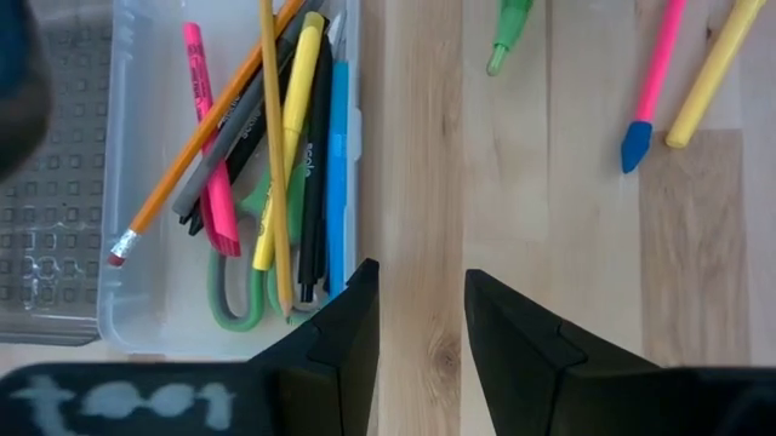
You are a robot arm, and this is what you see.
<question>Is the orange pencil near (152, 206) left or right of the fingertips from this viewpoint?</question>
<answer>left</answer>
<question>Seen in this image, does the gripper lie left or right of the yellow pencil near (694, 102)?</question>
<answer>left</answer>
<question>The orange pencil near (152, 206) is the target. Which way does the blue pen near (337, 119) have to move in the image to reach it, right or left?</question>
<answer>left</answer>
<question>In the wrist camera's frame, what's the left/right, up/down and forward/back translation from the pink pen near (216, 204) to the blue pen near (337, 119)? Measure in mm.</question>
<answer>right: 64 mm, then up: 44 mm, then back: 0 mm</answer>
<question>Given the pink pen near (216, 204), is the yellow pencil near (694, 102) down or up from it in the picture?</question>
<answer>up</answer>
